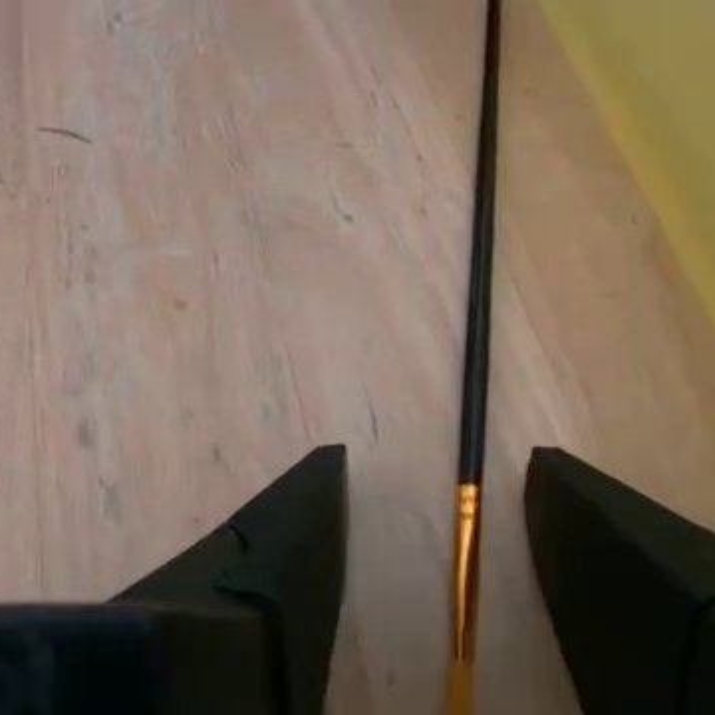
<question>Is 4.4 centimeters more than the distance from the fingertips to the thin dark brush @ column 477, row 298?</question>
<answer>Yes</answer>
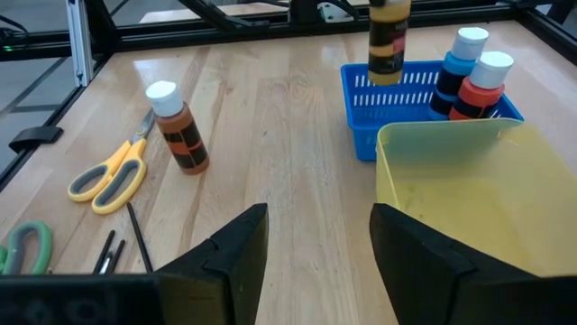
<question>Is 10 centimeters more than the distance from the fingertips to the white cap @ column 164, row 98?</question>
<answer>No</answer>
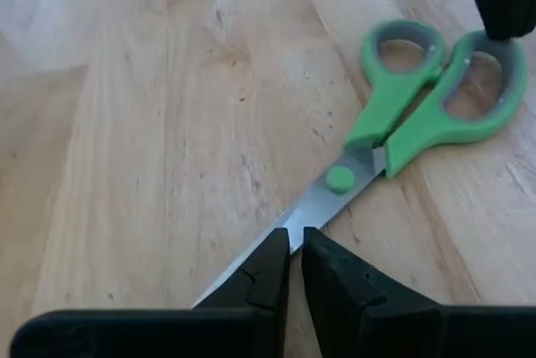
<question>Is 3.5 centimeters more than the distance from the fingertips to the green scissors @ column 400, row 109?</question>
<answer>No</answer>
